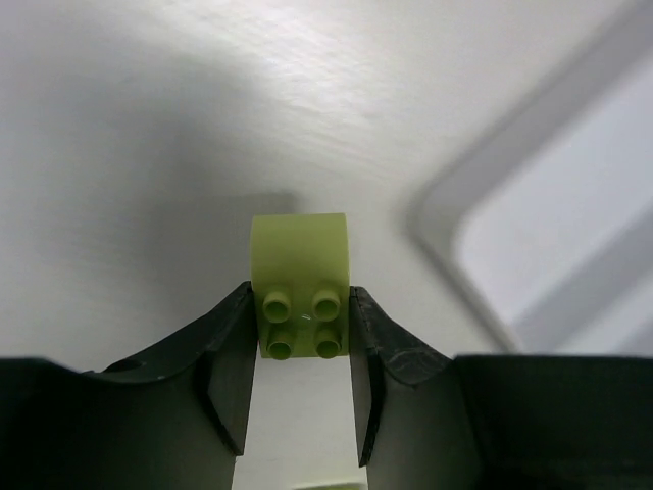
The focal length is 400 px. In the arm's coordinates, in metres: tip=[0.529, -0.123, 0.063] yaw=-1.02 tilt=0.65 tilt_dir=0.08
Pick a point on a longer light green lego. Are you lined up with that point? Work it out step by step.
Longer light green lego: pixel (300, 250)
Spot straight below the gripper: (304, 293)
Offset right in the image ≈ -0.005 m
Offset up in the image ≈ 0.022 m
Image right, in the arm's axes = (cos(yaw), sin(yaw)) = (cos(-1.02), sin(-1.02)) = (0.523, -0.852)
Image up, in the arm's axes = (-sin(yaw), cos(yaw)) = (0.852, 0.523)
Move = offset right * image right + offset up * image up = -0.005 * (0.523, -0.852) + 0.022 * (0.852, 0.523) = (0.016, 0.016) m
Goal = tip + move = (0.529, -0.123) + (0.016, 0.016) = (0.545, -0.107) m
Length of the move = sqrt(0.016^2 + 0.016^2) = 0.023 m
Lined up (within 0.02 m)? 0.023 >= 0.02, so no
